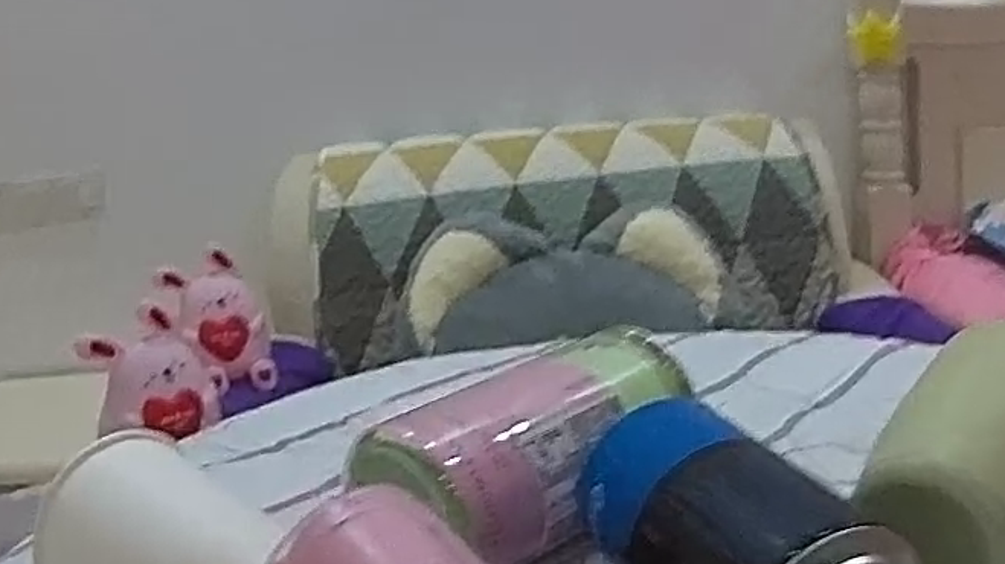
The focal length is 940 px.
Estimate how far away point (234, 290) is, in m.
1.03
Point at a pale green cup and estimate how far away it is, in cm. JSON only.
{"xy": [982, 470], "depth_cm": 23.9}
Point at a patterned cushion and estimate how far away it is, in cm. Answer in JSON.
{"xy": [569, 221], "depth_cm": 113.5}
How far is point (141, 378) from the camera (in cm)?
78.3
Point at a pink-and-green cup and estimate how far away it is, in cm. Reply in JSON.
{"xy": [510, 447], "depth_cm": 30.7}
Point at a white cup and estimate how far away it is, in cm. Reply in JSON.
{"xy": [151, 561], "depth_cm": 26.3}
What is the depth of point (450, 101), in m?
1.30
